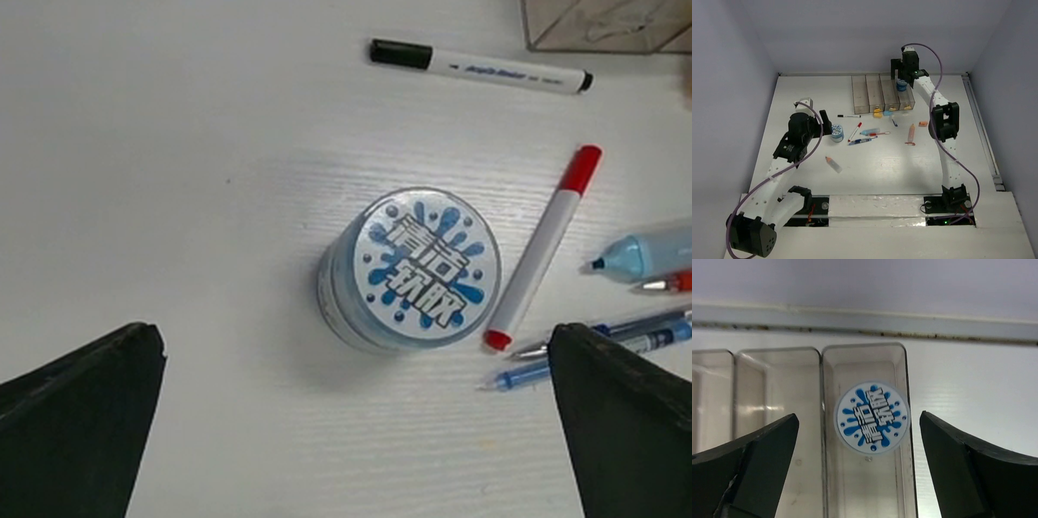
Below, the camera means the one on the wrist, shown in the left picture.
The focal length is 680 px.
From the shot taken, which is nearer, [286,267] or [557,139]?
[286,267]

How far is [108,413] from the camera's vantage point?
0.125 m

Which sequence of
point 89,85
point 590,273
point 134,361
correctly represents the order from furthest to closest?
point 590,273 > point 89,85 > point 134,361

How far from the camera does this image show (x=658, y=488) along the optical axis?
0.307 ft

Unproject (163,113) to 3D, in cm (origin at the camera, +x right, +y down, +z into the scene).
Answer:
(-8.5, -6.8, 32.0)

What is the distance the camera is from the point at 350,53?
343mm

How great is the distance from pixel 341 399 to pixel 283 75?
0.523ft

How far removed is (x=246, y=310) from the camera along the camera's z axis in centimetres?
31.2

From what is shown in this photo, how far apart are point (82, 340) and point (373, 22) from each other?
209mm

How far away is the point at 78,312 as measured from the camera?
0.980 ft

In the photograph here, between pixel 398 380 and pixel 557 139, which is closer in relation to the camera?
pixel 398 380

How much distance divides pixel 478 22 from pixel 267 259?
173 millimetres

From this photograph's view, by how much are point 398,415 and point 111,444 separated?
0.207 metres

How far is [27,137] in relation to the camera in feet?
1.007

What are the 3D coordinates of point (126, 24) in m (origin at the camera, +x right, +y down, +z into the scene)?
(-0.103, -0.110, 0.324)

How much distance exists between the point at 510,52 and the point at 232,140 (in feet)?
0.519

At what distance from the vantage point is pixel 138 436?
14.0 cm

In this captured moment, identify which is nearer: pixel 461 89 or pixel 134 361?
pixel 134 361

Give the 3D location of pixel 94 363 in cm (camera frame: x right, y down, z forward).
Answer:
(-4.4, 1.8, 12.0)

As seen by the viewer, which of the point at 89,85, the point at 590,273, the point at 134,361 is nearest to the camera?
the point at 134,361

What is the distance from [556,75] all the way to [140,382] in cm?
28.9

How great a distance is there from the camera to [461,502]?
1.036ft

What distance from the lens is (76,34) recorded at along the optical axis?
31.9 cm
